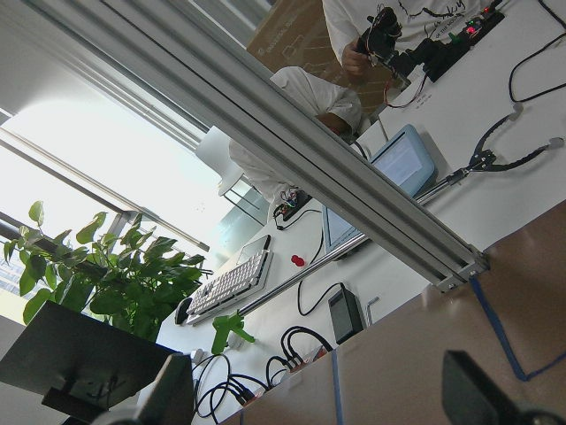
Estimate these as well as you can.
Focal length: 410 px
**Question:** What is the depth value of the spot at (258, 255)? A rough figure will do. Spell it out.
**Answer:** One hundred twenty centimetres

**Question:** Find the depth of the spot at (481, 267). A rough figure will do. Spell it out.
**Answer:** Forty-nine centimetres

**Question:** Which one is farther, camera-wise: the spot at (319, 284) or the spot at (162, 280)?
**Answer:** The spot at (162, 280)

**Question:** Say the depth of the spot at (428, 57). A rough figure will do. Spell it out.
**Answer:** Ninety-eight centimetres

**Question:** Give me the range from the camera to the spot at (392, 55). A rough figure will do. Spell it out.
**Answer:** One hundred centimetres

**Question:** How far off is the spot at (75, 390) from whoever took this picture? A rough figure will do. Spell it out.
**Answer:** One hundred two centimetres

